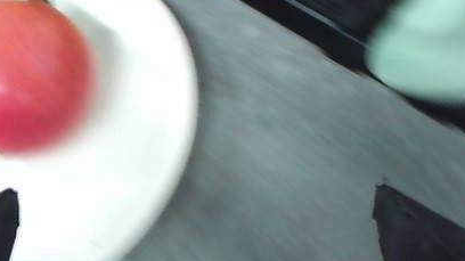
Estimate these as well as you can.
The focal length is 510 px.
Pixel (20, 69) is 7.5 centimetres above the tabletop.
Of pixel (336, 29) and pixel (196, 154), pixel (336, 29) is higher.
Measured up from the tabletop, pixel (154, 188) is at 2.0 centimetres.
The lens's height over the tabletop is 26.0 centimetres.
